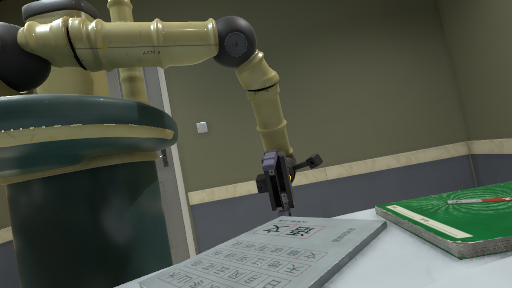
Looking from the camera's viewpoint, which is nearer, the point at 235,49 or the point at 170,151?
the point at 235,49

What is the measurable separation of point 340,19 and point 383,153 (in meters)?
1.151

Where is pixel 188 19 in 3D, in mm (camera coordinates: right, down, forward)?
(-568, -1047, 2265)

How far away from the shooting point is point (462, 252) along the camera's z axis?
244mm

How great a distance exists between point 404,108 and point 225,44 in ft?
6.884

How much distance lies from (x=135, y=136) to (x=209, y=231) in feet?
6.181

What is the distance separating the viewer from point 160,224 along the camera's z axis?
62.7 cm

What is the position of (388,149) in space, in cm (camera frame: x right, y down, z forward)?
(106.6, 4.4, 216.8)

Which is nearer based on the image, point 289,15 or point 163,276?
point 163,276

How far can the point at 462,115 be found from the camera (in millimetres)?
2156

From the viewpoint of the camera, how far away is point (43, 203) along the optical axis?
51.3 cm

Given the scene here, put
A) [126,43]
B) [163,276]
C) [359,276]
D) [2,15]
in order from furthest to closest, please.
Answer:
1. [2,15]
2. [126,43]
3. [163,276]
4. [359,276]

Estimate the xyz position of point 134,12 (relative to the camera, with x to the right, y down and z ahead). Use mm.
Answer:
(-1030, -1115, 2285)

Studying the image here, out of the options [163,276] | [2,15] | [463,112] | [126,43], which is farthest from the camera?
[2,15]

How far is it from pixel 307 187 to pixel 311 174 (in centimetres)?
11.0

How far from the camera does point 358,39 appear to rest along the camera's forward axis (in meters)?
2.208

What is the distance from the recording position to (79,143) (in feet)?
1.289

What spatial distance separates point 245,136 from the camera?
2.213 m

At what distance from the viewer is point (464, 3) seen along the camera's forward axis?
1.937m

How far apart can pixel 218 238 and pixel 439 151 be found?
6.235ft

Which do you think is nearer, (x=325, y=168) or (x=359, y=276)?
(x=359, y=276)

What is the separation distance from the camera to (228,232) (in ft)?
7.174

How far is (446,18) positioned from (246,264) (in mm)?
2633
